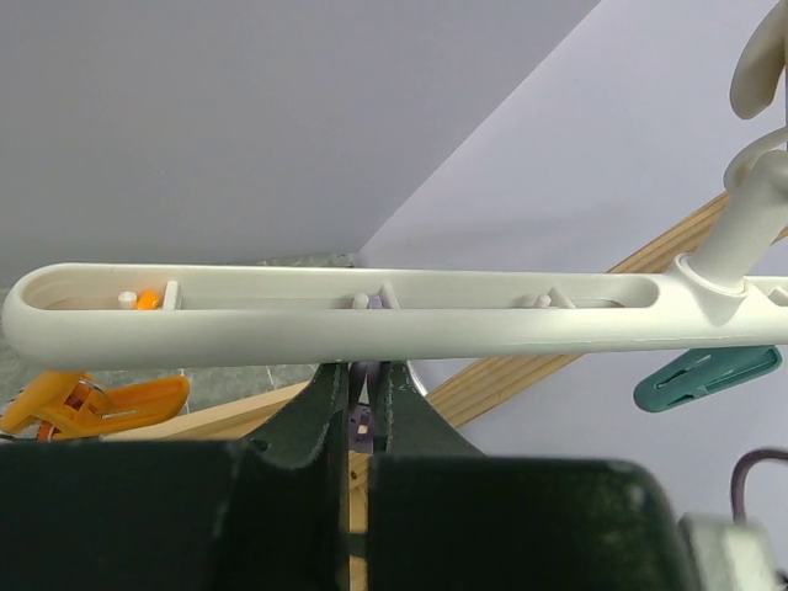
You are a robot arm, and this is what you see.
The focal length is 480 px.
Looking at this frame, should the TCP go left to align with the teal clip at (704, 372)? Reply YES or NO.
NO
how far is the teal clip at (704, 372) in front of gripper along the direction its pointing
approx. 26mm
